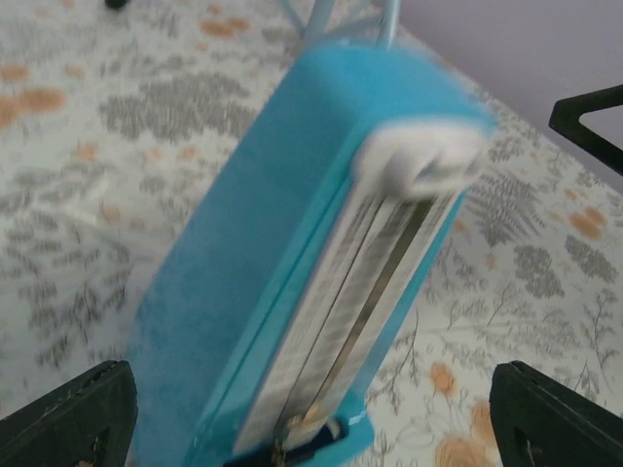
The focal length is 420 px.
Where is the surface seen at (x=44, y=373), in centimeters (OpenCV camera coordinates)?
(-13.2, 6.9, 20.5)

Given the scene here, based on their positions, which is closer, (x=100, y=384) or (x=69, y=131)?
(x=100, y=384)

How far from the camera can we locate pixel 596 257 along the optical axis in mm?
450

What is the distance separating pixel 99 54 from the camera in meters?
0.387

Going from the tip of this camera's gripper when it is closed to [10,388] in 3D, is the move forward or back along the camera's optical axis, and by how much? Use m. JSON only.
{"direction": "forward", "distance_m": 0.101}

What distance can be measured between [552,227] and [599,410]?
0.446 m

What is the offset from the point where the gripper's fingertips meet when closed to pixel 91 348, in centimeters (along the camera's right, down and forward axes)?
(-11.7, 2.7, 12.4)

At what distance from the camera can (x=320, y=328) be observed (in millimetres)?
108

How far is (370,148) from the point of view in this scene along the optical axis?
0.232 feet

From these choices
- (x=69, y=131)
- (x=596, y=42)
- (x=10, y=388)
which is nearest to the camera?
(x=10, y=388)

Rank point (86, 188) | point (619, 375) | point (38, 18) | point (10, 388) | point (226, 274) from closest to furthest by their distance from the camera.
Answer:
point (226, 274) < point (10, 388) < point (86, 188) < point (619, 375) < point (38, 18)

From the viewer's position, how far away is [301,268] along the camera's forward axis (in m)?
0.088

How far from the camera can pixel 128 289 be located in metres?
0.248

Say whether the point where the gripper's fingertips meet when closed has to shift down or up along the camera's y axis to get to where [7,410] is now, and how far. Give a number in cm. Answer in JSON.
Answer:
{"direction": "down", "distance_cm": 4.7}

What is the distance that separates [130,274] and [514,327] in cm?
28.9

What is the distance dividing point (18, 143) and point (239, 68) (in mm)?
238

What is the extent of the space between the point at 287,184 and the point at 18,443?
2.33 inches

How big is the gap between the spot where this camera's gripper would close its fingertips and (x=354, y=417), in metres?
0.090

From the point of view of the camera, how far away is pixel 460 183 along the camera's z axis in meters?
0.078

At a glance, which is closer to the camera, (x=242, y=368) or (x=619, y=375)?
(x=242, y=368)

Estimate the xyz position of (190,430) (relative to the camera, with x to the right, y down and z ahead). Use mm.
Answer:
(-37, 60, 127)

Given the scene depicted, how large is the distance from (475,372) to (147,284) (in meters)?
0.228

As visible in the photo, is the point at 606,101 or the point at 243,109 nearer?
the point at 606,101

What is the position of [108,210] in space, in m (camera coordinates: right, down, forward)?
(-0.136, -0.015, 0.279)

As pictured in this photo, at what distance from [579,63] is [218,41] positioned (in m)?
0.513

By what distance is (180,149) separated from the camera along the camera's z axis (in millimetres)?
341

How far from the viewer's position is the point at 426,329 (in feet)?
1.003
